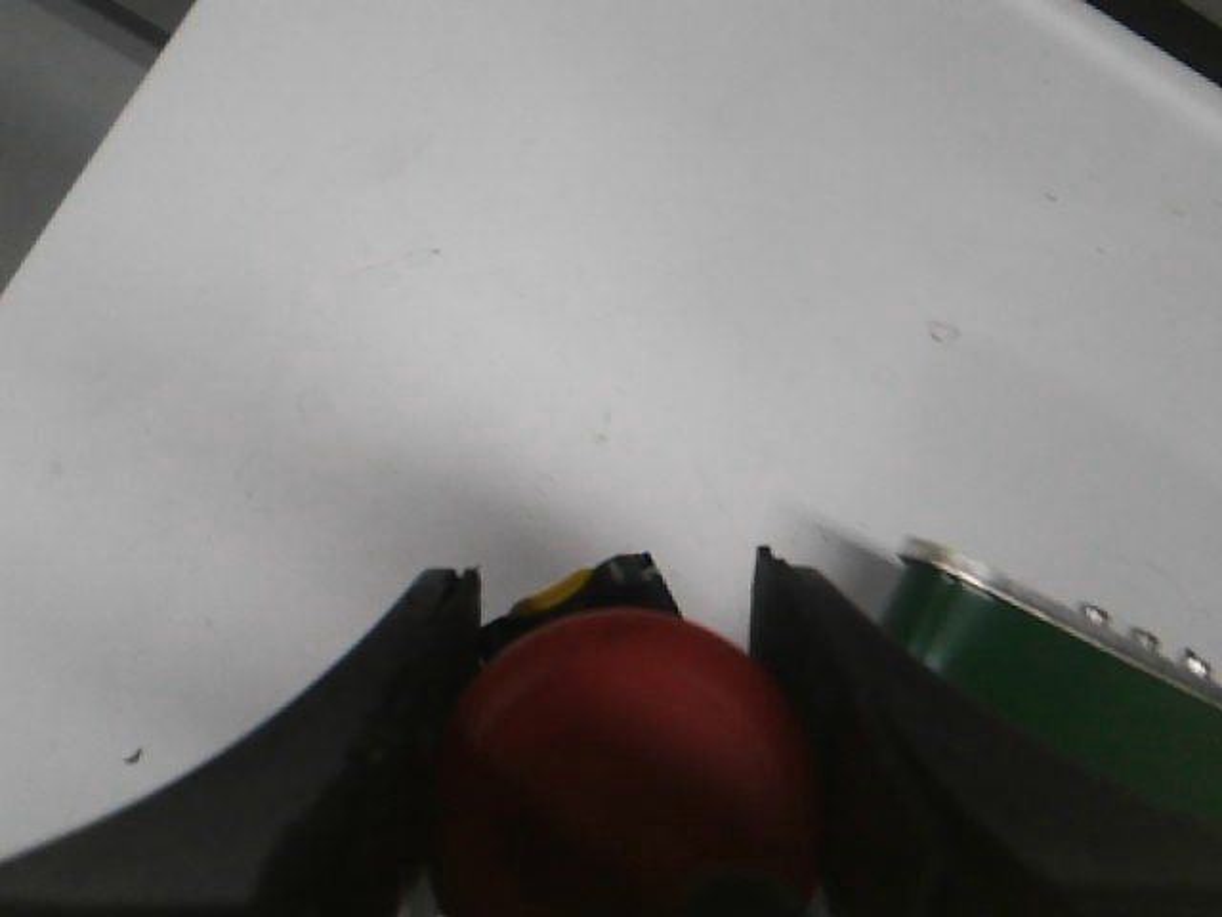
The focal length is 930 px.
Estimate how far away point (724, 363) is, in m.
0.273
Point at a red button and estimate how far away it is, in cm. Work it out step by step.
Position in the image: (627, 767)
Edge pixels: (442, 763), (806, 763)
Span in pixels = 806 - 442 = 364 px
True span: about 3.8 cm
Distance = focal length * true span / span in pixels = 930 * 3.8 / 364 = 9.7 cm
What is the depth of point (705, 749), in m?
0.092
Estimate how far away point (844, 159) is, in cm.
28.3
